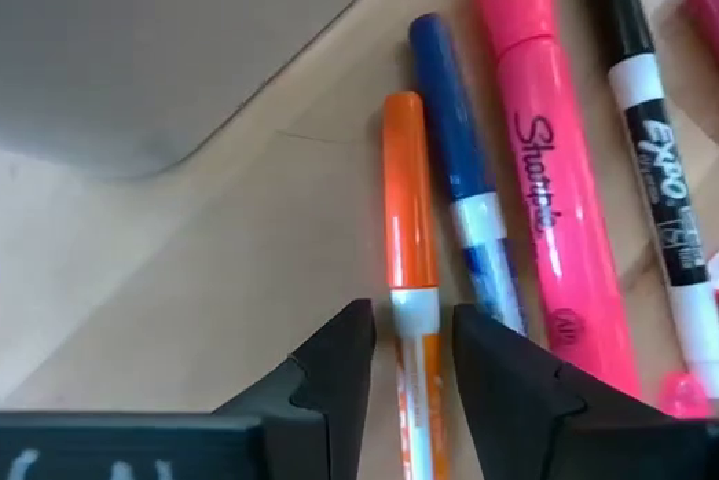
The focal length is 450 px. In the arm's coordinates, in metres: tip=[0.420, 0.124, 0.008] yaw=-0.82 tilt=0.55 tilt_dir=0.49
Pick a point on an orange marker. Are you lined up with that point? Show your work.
Orange marker: pixel (407, 178)
Going straight down, the gripper lands at: (419, 327)
Error right in the picture: about -0.005 m
Error up in the picture: about 0.033 m
Picture right, in the arm's axes = (cos(yaw), sin(yaw)) = (cos(-0.82), sin(-0.82)) = (0.682, -0.731)
Picture up, in the arm's axes = (-sin(yaw), cos(yaw)) = (0.731, 0.682)
Move = error right * picture right + error up * picture up = -0.005 * (0.682, -0.731) + 0.033 * (0.731, 0.682) = (0.021, 0.026) m
Goal = tip + move = (0.420, 0.124) + (0.021, 0.026) = (0.441, 0.150) m
Length of the move = sqrt(0.021^2 + 0.026^2) = 0.033 m
Lined up (within 0.02 m)? 0.033 >= 0.02, so no
